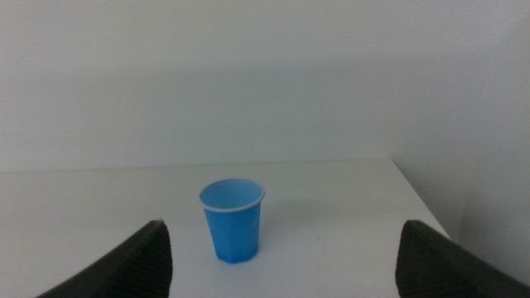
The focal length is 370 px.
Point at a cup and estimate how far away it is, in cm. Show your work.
Pixel: (230, 198)
Endpoints: (232, 179), (232, 262)
Size in the image = 262 - 179 = 83 px
Physical size: about 9.2 cm
Distance from the camera = focal length * physical size / size in the image = 370 * 9.2 / 83 = 41.0 cm
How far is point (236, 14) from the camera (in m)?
0.562
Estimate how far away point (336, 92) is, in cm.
60.9
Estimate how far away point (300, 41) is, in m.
0.577
